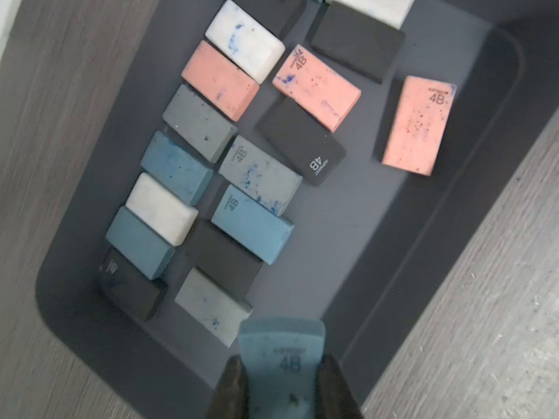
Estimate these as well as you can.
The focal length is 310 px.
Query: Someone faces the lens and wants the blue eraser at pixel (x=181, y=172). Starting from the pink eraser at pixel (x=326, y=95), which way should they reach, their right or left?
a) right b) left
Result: a) right
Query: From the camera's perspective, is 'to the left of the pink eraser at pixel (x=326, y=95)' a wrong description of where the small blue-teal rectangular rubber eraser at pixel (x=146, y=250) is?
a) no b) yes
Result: a) no
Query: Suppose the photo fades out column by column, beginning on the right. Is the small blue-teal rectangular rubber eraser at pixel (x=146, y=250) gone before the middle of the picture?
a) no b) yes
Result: a) no
